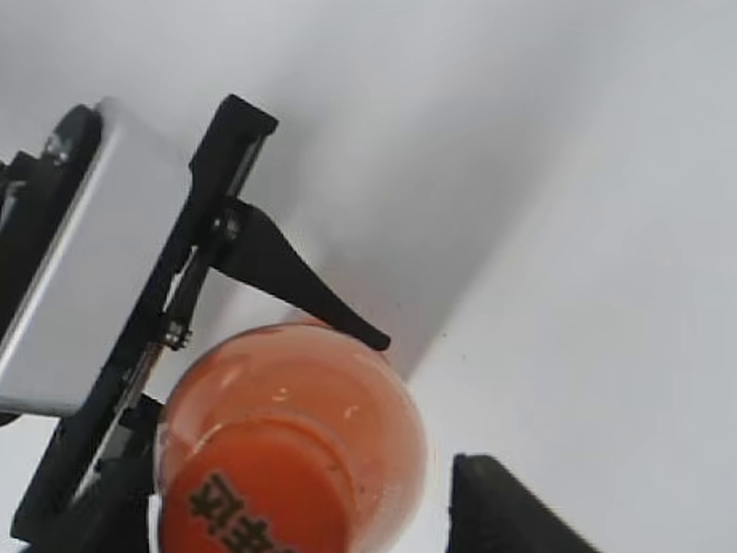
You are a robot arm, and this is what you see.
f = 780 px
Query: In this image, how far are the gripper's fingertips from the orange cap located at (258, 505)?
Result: 11 mm
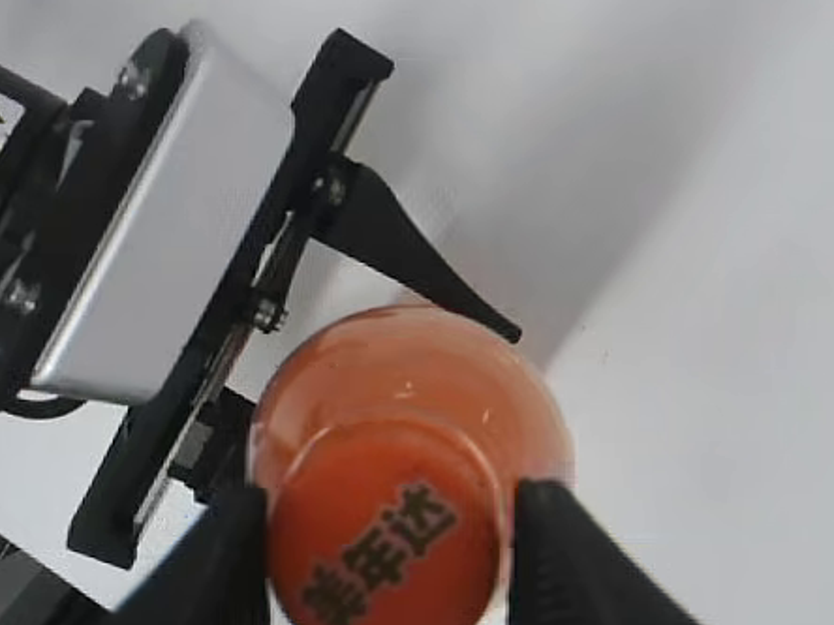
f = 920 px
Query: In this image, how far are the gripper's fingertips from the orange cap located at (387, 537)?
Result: 13 mm
